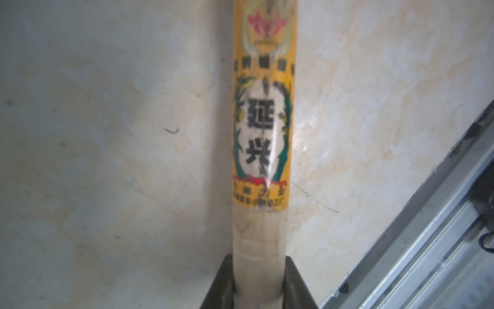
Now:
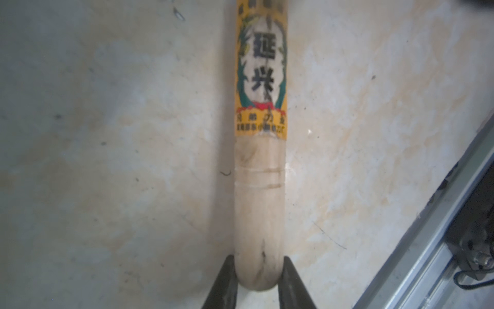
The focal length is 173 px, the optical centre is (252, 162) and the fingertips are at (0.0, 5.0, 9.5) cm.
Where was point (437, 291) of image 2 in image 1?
[455, 254]
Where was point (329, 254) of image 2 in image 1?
[317, 218]
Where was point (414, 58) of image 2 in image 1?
out of view
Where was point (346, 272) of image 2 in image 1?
[339, 238]
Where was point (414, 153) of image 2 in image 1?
[431, 89]
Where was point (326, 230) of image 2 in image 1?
[311, 192]
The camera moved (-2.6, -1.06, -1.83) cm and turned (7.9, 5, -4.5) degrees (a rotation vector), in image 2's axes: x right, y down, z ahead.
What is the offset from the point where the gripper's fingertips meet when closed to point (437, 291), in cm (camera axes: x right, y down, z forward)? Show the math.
In image 1: (455, 254)
Lens distortion: small
Without the rotation = (455, 254) rotated by (-7.9, -5, 4.5) degrees = (430, 292)
Shift in x = 430 - 437 = -7 px, too small to triangulate
Depth: about 16.3 cm
Right of the camera: about 17.6 cm
Down from the camera: about 11.4 cm
Offset = (right, down, depth) - fingertips = (17.6, 11.4, 16.3) - (0.0, 5.0, 9.5) = (17.6, 6.4, 6.8) cm
Would closing now pinch that exact spot? no
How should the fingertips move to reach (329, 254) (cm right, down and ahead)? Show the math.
In image 1: (317, 218)
Lens distortion: small
Without the rotation = (317, 218) rotated by (-7.9, -5, 4.5) degrees = (298, 248)
Shift in x = 298 - 329 = -31 px
Pixels from centre = 298 - 252 = 46 px
Depth = (focal length * move right - pixels from centre * move ahead) / shift = (173 * (-2.6) - 46 * (-1.83)) / (-31) = (-449.8 - (-84.18)) / (-31) = -365.62 / (-31) = 11.8 cm
Right of the camera: about 5.2 cm
Down from the camera: about 5.8 cm
Offset = (right, down, depth) - fingertips = (5.2, 5.8, 11.8) - (0.0, 5.0, 9.5) = (5.2, 0.8, 2.3) cm
Would closing now pinch that exact spot? no
